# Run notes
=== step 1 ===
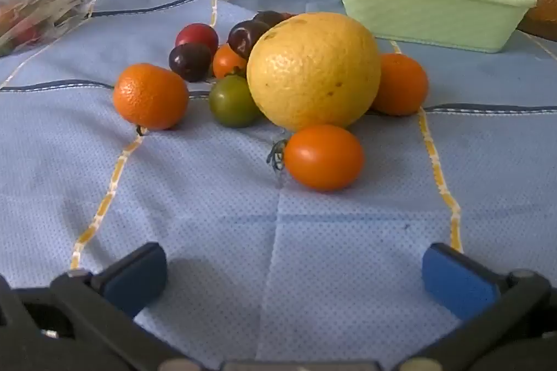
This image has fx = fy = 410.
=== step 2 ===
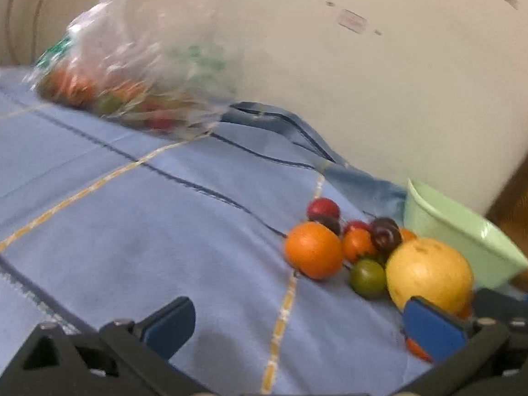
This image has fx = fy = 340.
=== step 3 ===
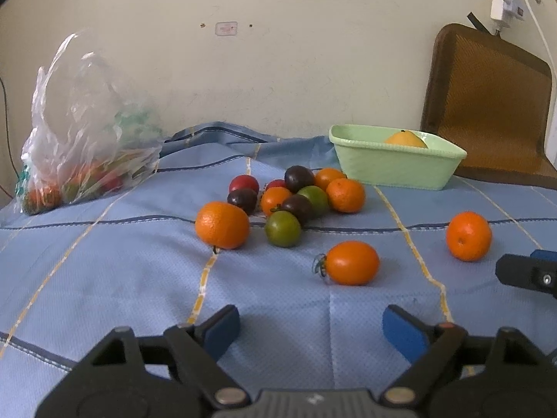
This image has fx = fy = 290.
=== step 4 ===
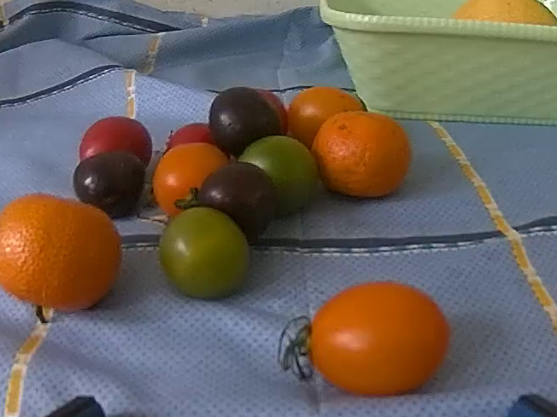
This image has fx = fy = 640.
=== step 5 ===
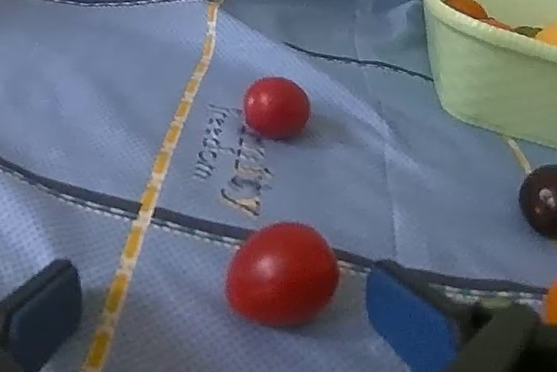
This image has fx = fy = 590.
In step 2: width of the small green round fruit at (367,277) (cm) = 2.7
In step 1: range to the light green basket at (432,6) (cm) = 28.1
